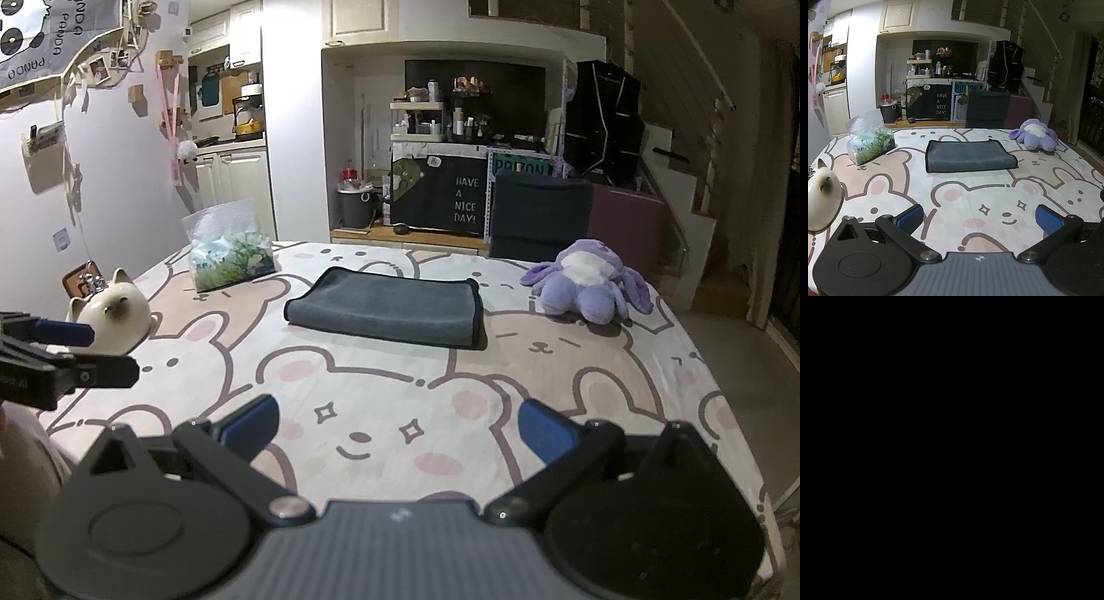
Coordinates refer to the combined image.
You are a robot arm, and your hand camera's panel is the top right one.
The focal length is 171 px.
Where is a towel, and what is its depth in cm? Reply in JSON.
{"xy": [967, 156], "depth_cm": 57.1}
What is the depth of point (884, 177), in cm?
44.1
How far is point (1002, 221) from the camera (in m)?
0.374
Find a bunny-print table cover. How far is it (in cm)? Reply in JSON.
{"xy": [980, 195], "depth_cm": 43.9}
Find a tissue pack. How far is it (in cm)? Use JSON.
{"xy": [870, 142], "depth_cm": 47.6}
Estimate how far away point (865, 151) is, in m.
0.462
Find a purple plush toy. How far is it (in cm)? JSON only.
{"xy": [1037, 138], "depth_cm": 67.6}
